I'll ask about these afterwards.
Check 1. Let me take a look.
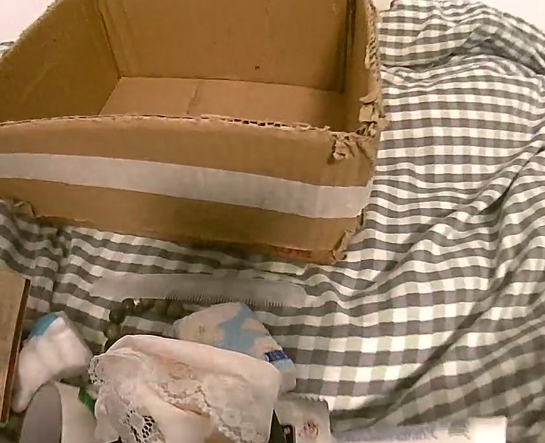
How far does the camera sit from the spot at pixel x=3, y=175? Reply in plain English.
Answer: The distance between the lens and the spot at pixel x=3, y=175 is 23.4 cm.
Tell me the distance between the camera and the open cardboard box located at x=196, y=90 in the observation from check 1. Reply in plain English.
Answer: From where the picture was taken, the open cardboard box located at x=196, y=90 in the observation from check 1 is about 41.3 cm away.
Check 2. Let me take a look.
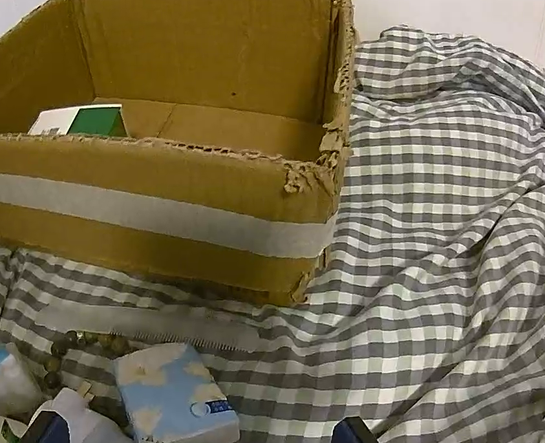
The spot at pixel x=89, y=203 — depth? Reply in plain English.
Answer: The spot at pixel x=89, y=203 appears at a camera distance of 20.6 cm.
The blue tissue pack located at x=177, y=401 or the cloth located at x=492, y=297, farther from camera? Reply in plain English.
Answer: Given the blue tissue pack located at x=177, y=401 and the cloth located at x=492, y=297, the farther one from the lens is the cloth.
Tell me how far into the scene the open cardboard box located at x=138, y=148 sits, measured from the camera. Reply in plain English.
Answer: From where the picture was taken, the open cardboard box located at x=138, y=148 is about 17.0 cm away.
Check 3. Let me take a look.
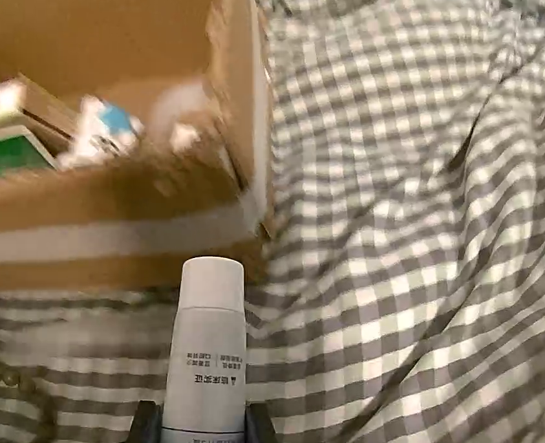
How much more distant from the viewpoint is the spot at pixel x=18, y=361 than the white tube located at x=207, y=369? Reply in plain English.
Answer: Taking the white tube located at x=207, y=369 as the reference, the spot at pixel x=18, y=361 is farther away by 10.2 cm.
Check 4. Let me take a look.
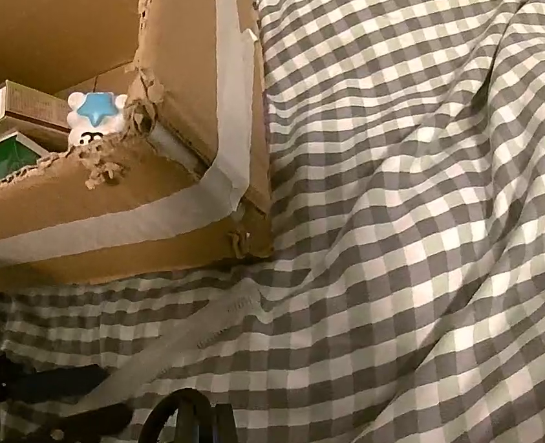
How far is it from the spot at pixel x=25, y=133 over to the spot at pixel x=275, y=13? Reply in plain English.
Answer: The 3D distance between the spot at pixel x=25, y=133 and the spot at pixel x=275, y=13 comes to 22.1 cm.
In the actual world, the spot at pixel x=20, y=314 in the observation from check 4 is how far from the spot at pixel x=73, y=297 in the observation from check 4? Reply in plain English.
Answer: The vector from the spot at pixel x=20, y=314 in the observation from check 4 to the spot at pixel x=73, y=297 in the observation from check 4 has a length of 4.5 cm.
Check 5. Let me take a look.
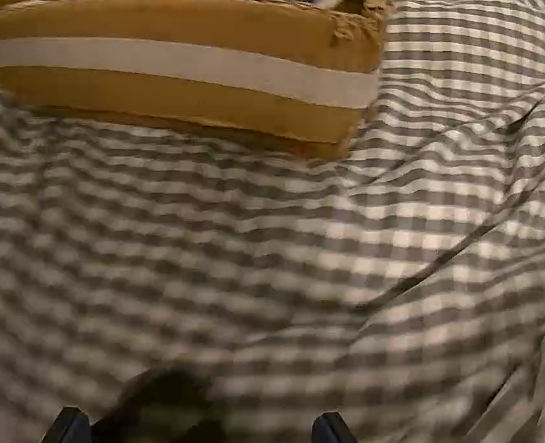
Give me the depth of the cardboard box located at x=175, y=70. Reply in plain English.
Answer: Looking through the camera, the cardboard box located at x=175, y=70 is about 20.6 cm away.
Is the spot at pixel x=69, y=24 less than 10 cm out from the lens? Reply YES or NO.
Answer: NO
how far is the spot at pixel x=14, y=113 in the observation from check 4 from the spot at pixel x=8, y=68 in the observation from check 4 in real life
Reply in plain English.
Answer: A straight line from the spot at pixel x=8, y=68 in the observation from check 4 to the spot at pixel x=14, y=113 in the observation from check 4 would be 13.0 cm long.
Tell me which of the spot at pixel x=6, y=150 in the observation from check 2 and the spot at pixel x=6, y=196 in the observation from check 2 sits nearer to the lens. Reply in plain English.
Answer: In the comparison between the spot at pixel x=6, y=150 in the observation from check 2 and the spot at pixel x=6, y=196 in the observation from check 2, the closer to the camera is the spot at pixel x=6, y=150 in the observation from check 2.
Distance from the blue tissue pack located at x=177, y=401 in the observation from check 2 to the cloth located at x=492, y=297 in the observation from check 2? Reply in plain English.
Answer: distance from the cloth located at x=492, y=297 in the observation from check 2 to the blue tissue pack located at x=177, y=401 in the observation from check 2 is roughly 23.5 cm
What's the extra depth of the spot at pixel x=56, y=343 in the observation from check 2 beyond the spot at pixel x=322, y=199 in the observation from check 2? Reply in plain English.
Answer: Compared with the spot at pixel x=322, y=199 in the observation from check 2, the spot at pixel x=56, y=343 in the observation from check 2 is farther from the lens by 4.6 cm.
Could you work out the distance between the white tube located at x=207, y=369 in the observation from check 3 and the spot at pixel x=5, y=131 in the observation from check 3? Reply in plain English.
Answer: From the white tube located at x=207, y=369 in the observation from check 3 to the spot at pixel x=5, y=131 in the observation from check 3 it is 24.6 cm.
